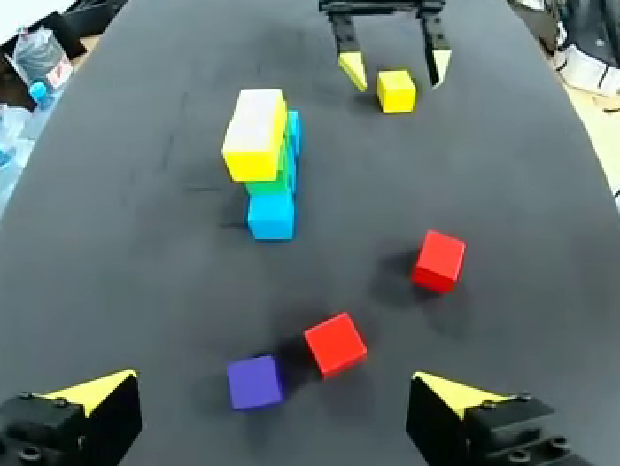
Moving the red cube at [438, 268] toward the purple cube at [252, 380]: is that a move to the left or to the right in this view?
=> left
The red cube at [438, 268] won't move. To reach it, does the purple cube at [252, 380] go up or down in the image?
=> up
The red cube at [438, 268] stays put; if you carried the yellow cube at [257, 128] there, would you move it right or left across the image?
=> right
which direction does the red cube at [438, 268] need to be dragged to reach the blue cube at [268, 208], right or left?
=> left
